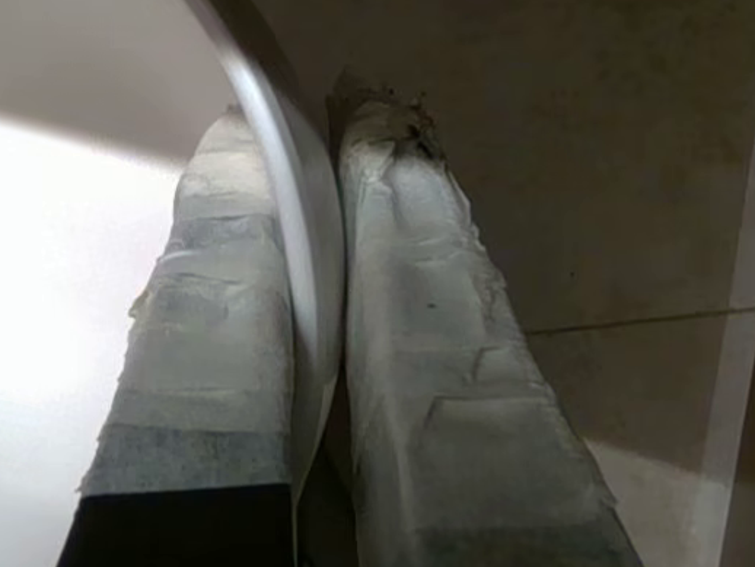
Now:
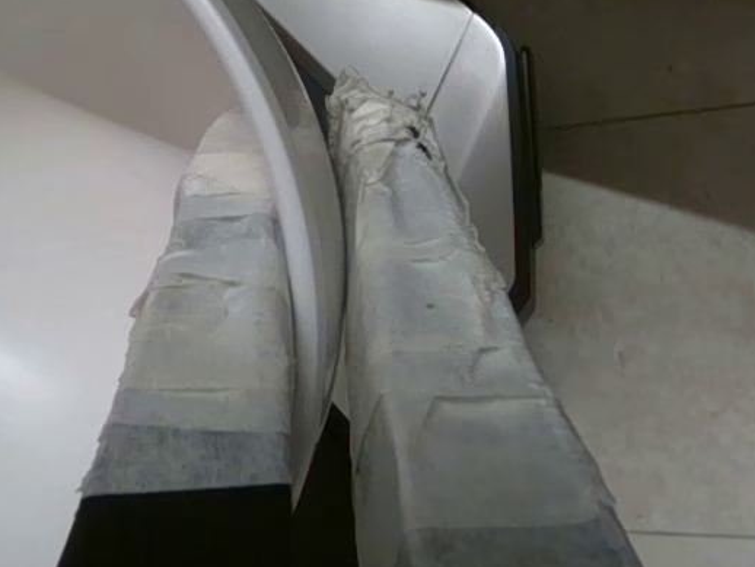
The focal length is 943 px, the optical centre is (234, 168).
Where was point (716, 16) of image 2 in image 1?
[622, 214]
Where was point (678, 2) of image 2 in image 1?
[577, 195]
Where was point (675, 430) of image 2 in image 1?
out of view
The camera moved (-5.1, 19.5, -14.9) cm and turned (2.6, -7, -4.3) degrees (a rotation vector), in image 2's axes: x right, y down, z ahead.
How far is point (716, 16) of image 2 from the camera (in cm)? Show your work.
In image 1: (622, 214)
Lens distortion: small
Corrected for the turn = (622, 214) rotated by (-2.6, 7, 4.3) degrees = (760, 297)
Shift in y = 297 - 16 = 281 px
Pixels from centre = 297 - 168 = 129 px
Depth = (focal length * move down - pixels from centre * move ahead) / shift = (943 * 19.5 - 129 * (-14.9)) / 281 = (18388.5 - (-1922.1)) / 281 = 20310.6 / 281 = 72.3 cm
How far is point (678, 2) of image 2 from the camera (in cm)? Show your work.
In image 1: (577, 195)
Lens distortion: small
Corrected for the turn = (577, 195) rotated by (-2.6, 7, 4.3) degrees = (711, 272)
Shift in y = 272 - 2 = 270 px
Pixels from centre = 272 - 168 = 104 px
Depth = (focal length * move down - pixels from centre * move ahead) / shift = (943 * 19.5 - 104 * (-14.9)) / 270 = (18388.5 - (-1549.6)) / 270 = 19938.1 / 270 = 73.8 cm
